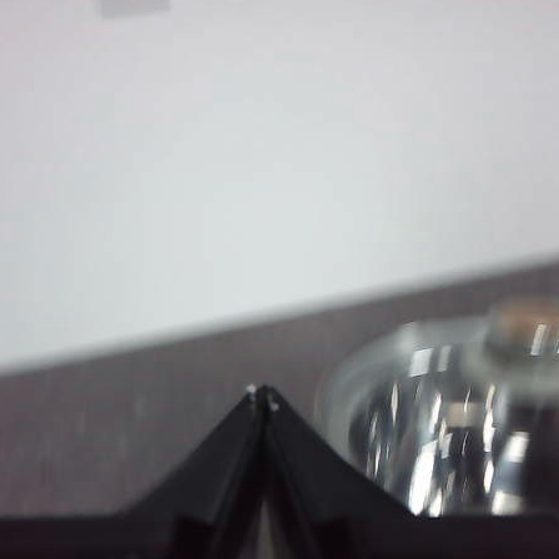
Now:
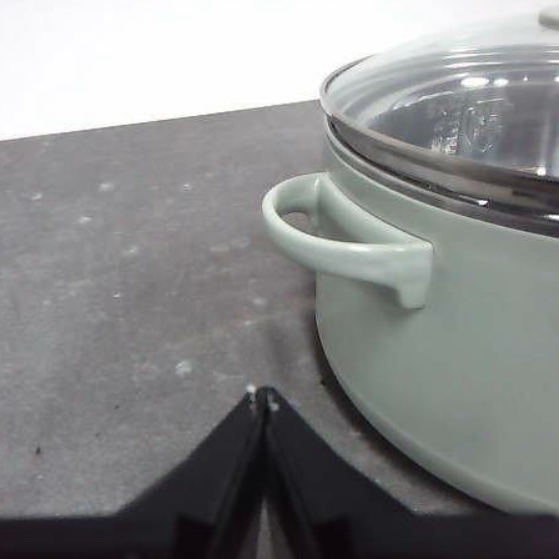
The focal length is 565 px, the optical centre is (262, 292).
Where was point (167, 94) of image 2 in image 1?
[188, 311]
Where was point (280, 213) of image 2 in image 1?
hidden
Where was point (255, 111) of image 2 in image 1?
[263, 320]
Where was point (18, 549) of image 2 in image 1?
on the gripper
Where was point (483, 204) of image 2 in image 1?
hidden
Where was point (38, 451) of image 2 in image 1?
out of view
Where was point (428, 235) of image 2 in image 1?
out of view
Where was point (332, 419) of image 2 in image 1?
out of view
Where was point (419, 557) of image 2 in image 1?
on the gripper
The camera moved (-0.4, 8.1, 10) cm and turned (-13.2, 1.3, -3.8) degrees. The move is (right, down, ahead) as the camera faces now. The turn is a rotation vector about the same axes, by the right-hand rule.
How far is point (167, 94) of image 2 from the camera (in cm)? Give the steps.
Same point in image 1: (188, 311)
Lens distortion: small
With the camera's turn undone = (188, 311) rotated by (13.2, -1.3, 3.8) degrees = (177, 174)
Parallax in y = 174 - 94 = 80 px
Pixels from centre = 174 - 292 = -118 px
Depth = (focal length × move down - pixels from centre × move ahead) / parallax = (565 × 8.1 - (-118) × 10) / 80 = (4576.5 - (-1180)) / 80 = 5756.5 / 80 = 72.0 cm
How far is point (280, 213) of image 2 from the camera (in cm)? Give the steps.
Same point in image 1: hidden, so can't triangulate
Estimated depth ≈ 22.3 cm
